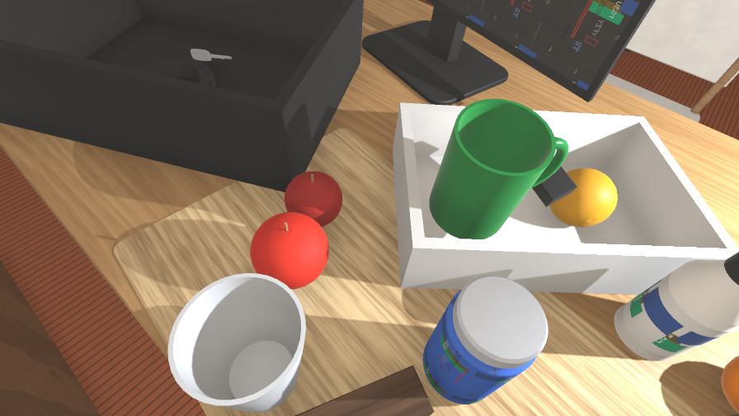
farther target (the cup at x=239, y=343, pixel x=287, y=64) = pixel x=287, y=64
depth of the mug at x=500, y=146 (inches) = 14
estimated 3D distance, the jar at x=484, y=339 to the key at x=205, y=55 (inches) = 22
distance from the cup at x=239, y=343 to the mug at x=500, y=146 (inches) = 12
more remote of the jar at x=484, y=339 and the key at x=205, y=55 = key
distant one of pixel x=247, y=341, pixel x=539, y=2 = pixel x=539, y=2
